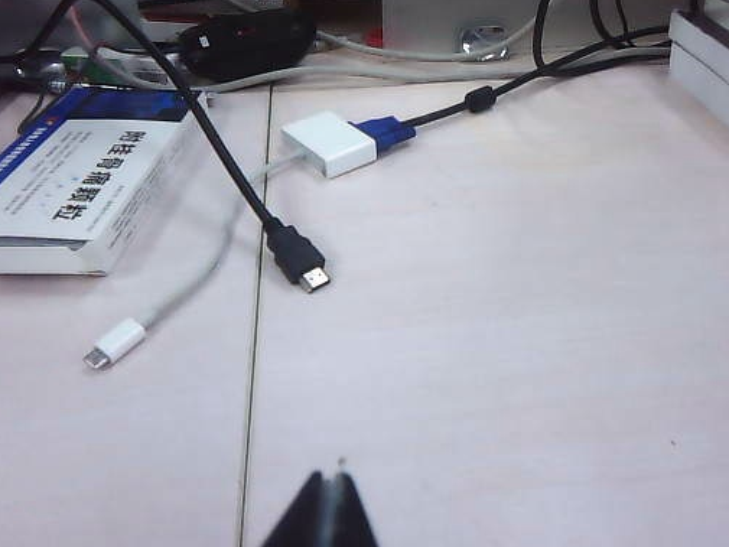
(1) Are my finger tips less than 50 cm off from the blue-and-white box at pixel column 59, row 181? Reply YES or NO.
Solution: YES
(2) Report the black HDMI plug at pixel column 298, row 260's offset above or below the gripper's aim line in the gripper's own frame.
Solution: 9.7 cm down
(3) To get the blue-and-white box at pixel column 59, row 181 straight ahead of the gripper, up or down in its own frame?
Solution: down
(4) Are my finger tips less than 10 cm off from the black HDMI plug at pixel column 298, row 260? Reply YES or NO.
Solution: NO
